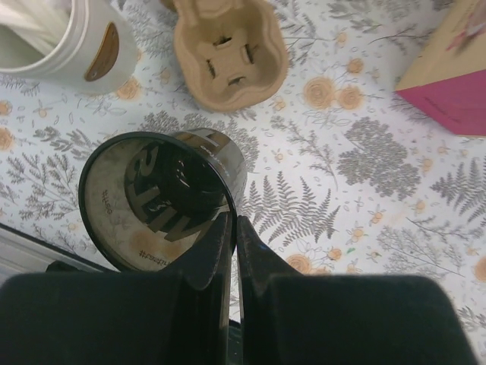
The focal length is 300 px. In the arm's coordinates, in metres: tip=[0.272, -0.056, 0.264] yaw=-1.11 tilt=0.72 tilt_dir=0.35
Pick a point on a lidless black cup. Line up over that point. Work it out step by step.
Lidless black cup: pixel (154, 189)
Spot straight below the gripper: (219, 168)
Offset right in the picture ~ -0.054 m
Offset up in the picture ~ 0.002 m
Picture right, in the arm's axes = (cos(yaw), sin(yaw)) = (cos(-1.11), sin(-1.11)) = (0.445, -0.896)
Picture up, in the arm's axes = (-sin(yaw), cos(yaw)) = (0.896, 0.445)
Move = offset right * picture right + offset up * picture up = -0.054 * (0.445, -0.896) + 0.002 * (0.896, 0.445) = (-0.022, 0.049) m
Target = tip + move = (0.272, -0.056) + (-0.022, 0.049) = (0.250, -0.007) m
Length of the move = sqrt((-0.022)**2 + 0.049**2) = 0.054 m
Already lined up (within 0.02 m)? 0.054 >= 0.02, so no
